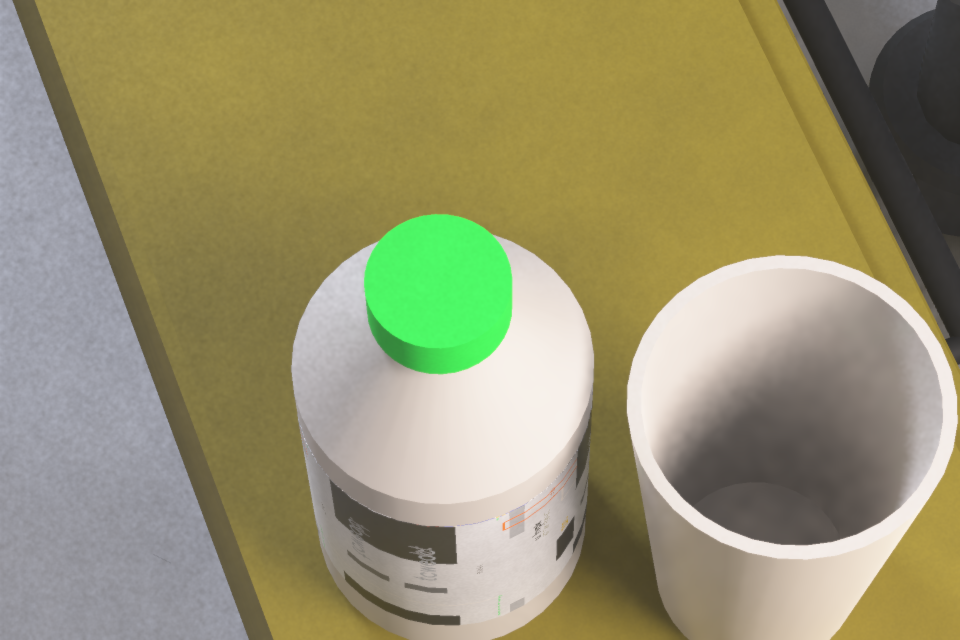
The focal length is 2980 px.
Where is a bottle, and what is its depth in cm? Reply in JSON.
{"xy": [446, 429], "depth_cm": 61.6}
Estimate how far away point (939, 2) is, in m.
0.869
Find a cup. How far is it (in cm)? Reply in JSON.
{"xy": [783, 443], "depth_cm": 70.4}
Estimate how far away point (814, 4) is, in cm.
87.1
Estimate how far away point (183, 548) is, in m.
0.895
